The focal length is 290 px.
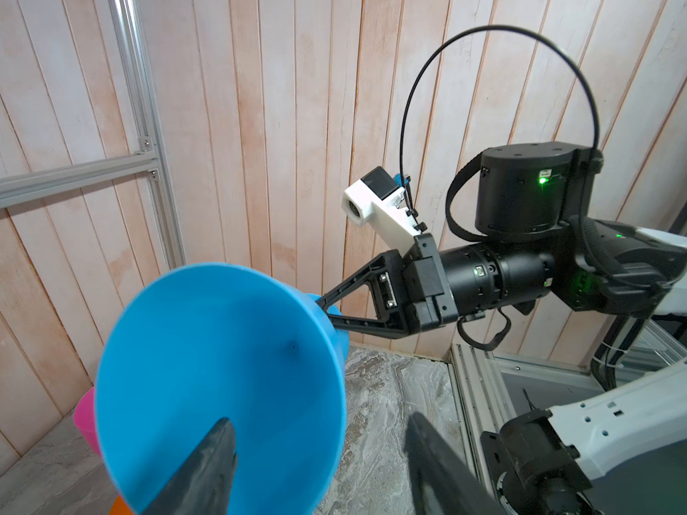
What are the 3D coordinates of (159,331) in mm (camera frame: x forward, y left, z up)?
(106, 72, -27)

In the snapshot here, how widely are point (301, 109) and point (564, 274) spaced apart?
51.4 cm

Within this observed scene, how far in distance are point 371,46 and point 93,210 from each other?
0.60m

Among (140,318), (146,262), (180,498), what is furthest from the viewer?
(146,262)

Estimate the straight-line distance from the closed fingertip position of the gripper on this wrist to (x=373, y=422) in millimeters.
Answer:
501

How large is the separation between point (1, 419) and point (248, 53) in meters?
0.72

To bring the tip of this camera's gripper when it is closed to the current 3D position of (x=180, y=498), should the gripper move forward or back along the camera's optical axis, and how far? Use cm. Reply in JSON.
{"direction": "back", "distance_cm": 3.3}

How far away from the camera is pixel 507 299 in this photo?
0.25 meters

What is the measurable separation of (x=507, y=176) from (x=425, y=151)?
38.6 centimetres

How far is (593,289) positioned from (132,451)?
304mm

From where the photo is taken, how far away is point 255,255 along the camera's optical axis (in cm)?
72.7

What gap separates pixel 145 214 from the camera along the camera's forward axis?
2.137ft

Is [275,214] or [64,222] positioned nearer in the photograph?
[64,222]

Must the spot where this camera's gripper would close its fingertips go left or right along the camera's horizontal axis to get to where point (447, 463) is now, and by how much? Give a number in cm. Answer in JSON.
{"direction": "right", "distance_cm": 3.4}

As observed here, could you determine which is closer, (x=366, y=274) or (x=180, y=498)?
(x=180, y=498)

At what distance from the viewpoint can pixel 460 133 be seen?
565 millimetres

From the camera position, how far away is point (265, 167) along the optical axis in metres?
0.64

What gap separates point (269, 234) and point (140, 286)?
1.088 feet

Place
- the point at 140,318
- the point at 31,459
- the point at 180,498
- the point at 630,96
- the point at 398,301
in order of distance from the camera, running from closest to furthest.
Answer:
the point at 180,498 < the point at 140,318 < the point at 398,301 < the point at 31,459 < the point at 630,96

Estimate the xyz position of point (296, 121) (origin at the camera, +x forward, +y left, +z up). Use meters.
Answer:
(0.592, 0.101, 0.260)

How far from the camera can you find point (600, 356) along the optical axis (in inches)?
25.74

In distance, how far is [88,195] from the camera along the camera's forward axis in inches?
20.33

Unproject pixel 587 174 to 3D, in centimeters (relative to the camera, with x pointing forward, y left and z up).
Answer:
(22.3, -17.1, 5.5)

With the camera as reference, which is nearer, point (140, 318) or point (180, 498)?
point (180, 498)

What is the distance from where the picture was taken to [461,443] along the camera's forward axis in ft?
1.69

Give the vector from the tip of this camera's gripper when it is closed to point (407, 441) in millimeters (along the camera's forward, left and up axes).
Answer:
(1, -29, -1)

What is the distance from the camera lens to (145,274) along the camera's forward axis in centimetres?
66.6
